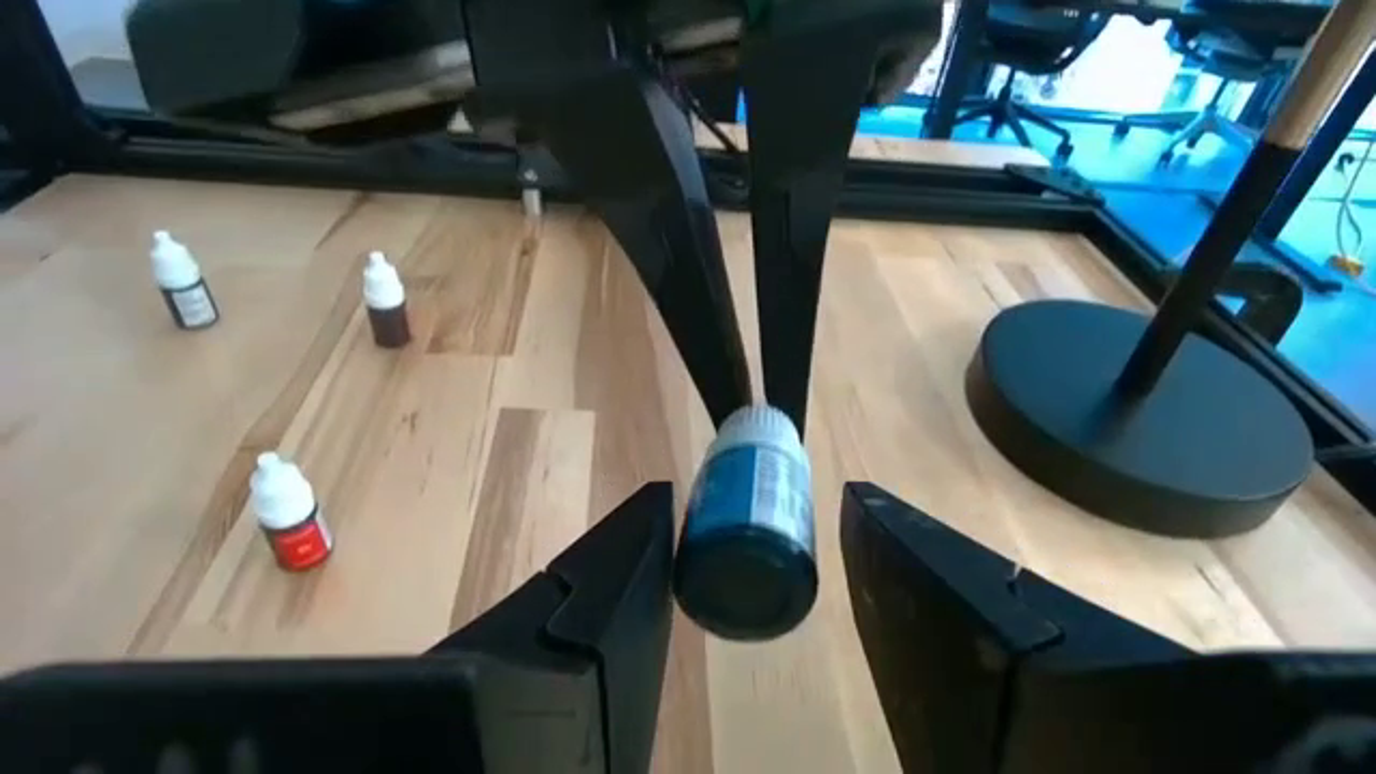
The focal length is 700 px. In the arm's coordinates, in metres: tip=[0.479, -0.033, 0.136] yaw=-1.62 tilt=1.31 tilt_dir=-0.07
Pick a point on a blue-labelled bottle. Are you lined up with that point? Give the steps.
Blue-labelled bottle: pixel (747, 545)
Going straight down, the gripper lands at: (767, 508)
Offset right in the image ≈ -0.005 m
Offset up in the image ≈ -0.017 m
Image right, in the arm's axes = (cos(yaw), sin(yaw)) = (cos(-1.62), sin(-1.62)) = (-0.049, -0.999)
Image up, in the arm's axes = (-sin(yaw), cos(yaw)) = (0.999, -0.049)
Move = offset right × image right + offset up × image up = -0.005 × (-0.049, -0.999) + (-0.017) × (0.999, -0.049) = (-0.017, 0.006) m
Target = tip + move = (0.479, -0.033) + (-0.017, 0.006) = (0.462, -0.027) m
Distance to move = √((-0.017)² + 0.006²) = 0.018 m
Lined up (within 0.02 m)? 0.018 < 0.02, so yes
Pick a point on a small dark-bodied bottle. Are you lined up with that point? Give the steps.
Small dark-bodied bottle: pixel (383, 291)
Going straight down, the gripper lands at: (767, 508)
Offset right in the image ≈ -0.158 m
Offset up in the image ≈ 0.226 m
Image right, in the arm's axes = (cos(yaw), sin(yaw)) = (cos(-1.62), sin(-1.62)) = (-0.049, -0.999)
Image up, in the arm's axes = (-sin(yaw), cos(yaw)) = (0.999, -0.049)
Move = offset right × image right + offset up × image up = -0.158 × (-0.049, -0.999) + 0.226 × (0.999, -0.049) = (0.234, 0.147) m
Target = tip + move = (0.479, -0.033) + (0.234, 0.147) = (0.713, 0.114) m
Distance to move = √(0.234² + 0.147²) = 0.276 m
Lined up (within 0.02 m)? 0.276 ≥ 0.02, so no
